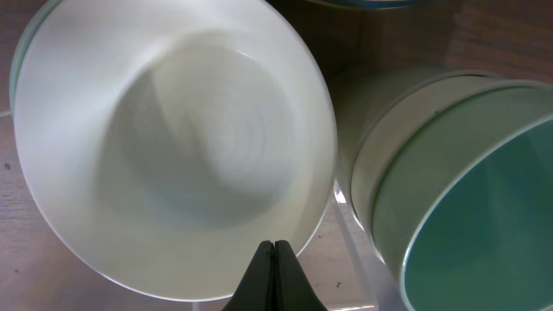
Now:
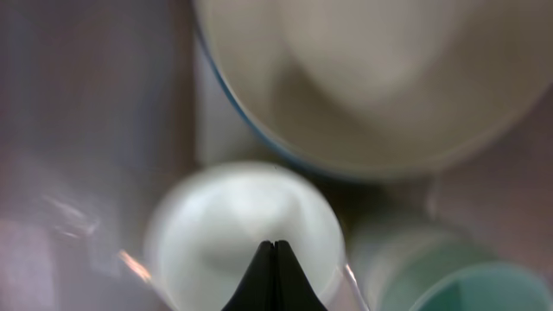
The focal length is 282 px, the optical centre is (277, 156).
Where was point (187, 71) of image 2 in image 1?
out of view
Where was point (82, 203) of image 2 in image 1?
out of view
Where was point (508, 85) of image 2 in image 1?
out of view
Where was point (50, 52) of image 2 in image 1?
out of view
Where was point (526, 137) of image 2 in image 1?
out of view
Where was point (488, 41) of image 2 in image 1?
out of view
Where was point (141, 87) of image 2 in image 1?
out of view
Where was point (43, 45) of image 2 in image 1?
out of view
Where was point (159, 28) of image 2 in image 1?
out of view
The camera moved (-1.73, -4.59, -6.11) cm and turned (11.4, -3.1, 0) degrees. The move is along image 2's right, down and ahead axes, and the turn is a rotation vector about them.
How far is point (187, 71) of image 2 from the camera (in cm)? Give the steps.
In image 1: out of view, so can't triangulate
Depth ~ 21.1 cm
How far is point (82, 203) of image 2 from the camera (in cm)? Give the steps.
In image 1: out of view, so can't triangulate
Depth ~ 22.8 cm
